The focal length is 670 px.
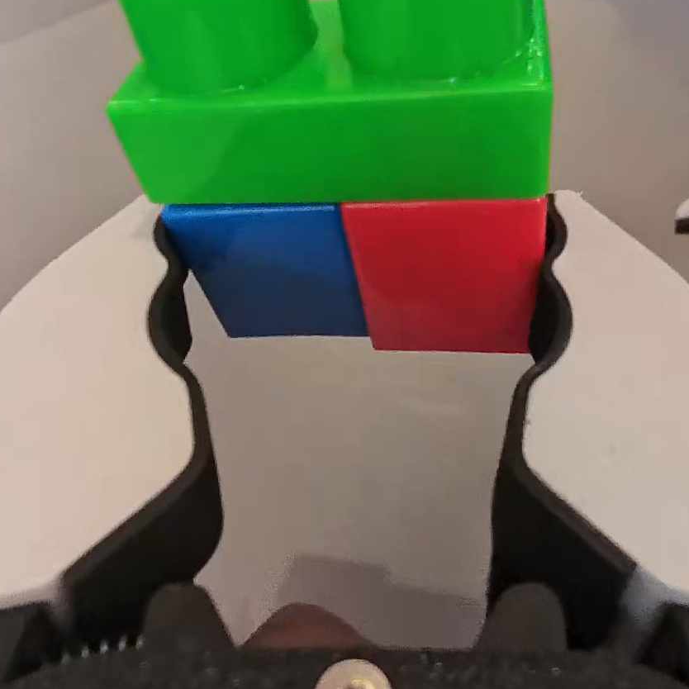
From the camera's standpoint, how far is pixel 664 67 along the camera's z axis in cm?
32.2

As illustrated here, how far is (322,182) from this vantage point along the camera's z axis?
9.8cm

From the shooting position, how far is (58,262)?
0.336 ft

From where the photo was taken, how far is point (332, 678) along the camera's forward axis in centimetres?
5.6

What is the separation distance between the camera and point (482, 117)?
0.085 meters

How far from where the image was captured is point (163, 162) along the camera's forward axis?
99mm

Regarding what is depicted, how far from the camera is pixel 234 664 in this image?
5.6cm
